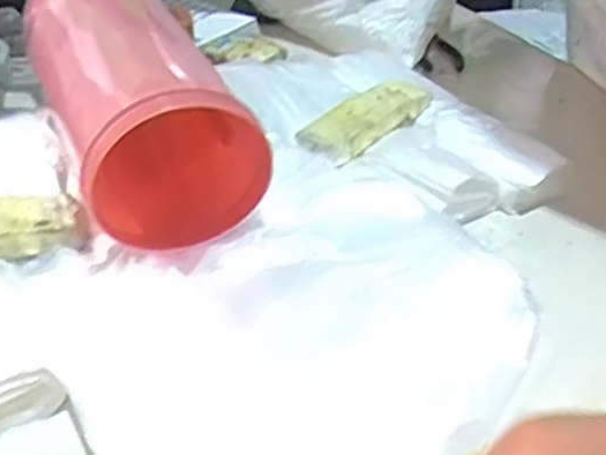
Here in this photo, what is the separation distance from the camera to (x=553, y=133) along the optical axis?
1.138 m

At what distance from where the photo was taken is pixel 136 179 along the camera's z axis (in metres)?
0.752

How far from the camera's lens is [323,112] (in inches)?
33.36

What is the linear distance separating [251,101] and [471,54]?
0.536 metres

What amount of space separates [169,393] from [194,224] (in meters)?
0.245

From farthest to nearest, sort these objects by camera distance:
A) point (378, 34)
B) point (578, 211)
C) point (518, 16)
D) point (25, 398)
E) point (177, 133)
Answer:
point (518, 16), point (378, 34), point (578, 211), point (177, 133), point (25, 398)

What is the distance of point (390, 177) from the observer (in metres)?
0.769

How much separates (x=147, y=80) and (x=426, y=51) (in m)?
0.601

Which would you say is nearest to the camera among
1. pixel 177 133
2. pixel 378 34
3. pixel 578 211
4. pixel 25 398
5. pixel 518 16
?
pixel 25 398

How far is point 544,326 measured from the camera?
634mm

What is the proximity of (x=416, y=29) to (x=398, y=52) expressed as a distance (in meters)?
0.058

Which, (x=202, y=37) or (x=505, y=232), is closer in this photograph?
(x=505, y=232)

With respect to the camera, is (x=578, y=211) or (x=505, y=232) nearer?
(x=505, y=232)

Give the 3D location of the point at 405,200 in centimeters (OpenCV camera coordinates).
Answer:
(10.3, -2.7, 73.9)

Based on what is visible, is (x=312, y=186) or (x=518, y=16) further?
(x=518, y=16)

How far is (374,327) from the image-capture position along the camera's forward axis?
24.60 inches

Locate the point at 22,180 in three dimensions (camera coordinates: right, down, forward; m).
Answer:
(-0.272, -0.045, 0.733)

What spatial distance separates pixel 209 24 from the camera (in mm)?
1123

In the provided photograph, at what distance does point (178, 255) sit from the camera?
2.092ft

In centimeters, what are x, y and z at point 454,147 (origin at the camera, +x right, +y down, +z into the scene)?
(16.9, -8.9, 82.0)

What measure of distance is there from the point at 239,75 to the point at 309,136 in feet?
0.485

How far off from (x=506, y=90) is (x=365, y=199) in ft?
1.872

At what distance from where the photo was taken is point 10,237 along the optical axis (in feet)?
2.142
